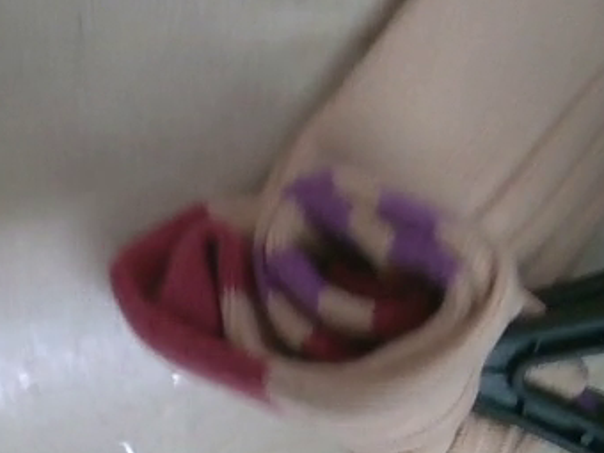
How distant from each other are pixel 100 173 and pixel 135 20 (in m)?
0.03

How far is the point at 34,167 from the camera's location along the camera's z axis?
0.12m

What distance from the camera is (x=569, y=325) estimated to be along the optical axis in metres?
0.15

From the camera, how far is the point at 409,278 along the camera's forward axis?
0.12m

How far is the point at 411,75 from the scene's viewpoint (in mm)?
161

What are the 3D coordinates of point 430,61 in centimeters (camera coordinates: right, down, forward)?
(2.8, -3.6, 16.2)

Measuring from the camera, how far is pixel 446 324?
111 millimetres

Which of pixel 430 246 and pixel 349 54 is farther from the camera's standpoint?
pixel 349 54

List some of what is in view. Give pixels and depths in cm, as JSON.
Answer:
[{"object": "beige sock", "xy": [418, 286], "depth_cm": 11.7}]

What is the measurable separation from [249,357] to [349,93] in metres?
0.07

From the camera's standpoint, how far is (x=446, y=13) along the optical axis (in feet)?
0.53

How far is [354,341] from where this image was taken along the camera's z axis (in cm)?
11.7

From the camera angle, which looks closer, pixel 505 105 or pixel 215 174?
pixel 215 174

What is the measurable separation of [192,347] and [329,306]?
2.4cm

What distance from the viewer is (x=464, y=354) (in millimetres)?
111

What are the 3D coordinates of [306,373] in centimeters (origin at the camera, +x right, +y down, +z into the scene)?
(0.1, 2.4, 11.3)

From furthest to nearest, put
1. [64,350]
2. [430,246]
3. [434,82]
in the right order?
[434,82]
[64,350]
[430,246]

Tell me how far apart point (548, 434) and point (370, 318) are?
6.9cm
